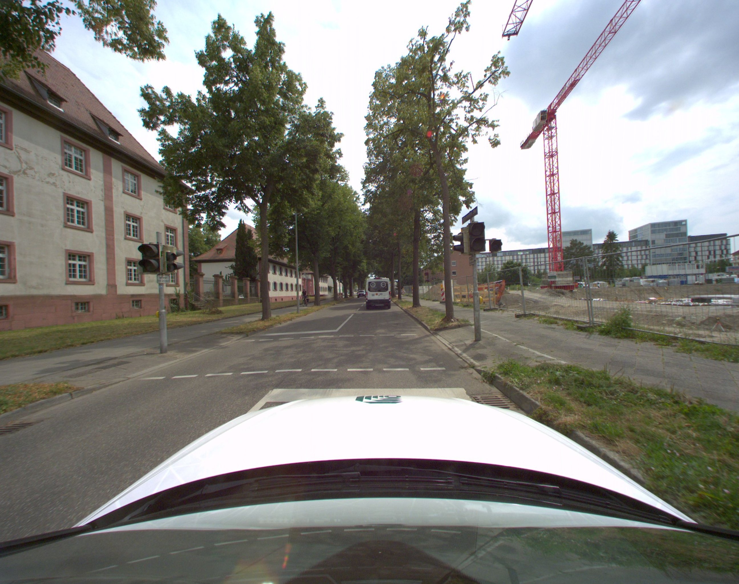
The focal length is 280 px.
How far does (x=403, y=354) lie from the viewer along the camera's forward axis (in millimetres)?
6696

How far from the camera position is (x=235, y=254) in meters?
39.8

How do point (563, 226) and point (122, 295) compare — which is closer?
point (122, 295)

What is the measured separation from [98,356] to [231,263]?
40532 millimetres

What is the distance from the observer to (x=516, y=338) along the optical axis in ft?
22.8

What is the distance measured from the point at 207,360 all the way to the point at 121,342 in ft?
15.2

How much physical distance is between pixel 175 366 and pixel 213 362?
838mm

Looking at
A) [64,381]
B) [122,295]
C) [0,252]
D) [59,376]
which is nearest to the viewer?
[64,381]

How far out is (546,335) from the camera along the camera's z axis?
7.08 metres

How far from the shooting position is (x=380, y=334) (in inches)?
381

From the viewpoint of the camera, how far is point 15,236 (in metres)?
13.9

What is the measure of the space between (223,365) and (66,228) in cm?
1846

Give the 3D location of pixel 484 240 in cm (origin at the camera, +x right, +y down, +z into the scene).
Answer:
(294, -132, 742)

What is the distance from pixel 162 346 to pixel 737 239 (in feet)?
40.0

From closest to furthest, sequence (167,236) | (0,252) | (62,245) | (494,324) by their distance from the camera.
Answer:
1. (494,324)
2. (0,252)
3. (62,245)
4. (167,236)

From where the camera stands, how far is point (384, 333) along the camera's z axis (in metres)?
9.92

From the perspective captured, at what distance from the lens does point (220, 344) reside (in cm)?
924

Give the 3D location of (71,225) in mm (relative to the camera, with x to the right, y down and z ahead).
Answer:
(-18314, -3878, 16696)

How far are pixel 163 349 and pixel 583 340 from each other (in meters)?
11.1

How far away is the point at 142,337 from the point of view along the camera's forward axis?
1014cm

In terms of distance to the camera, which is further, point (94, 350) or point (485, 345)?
point (94, 350)

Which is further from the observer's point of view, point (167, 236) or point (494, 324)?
point (167, 236)

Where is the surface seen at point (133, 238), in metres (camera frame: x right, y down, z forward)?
(-18.24, -3.88, 20.87)
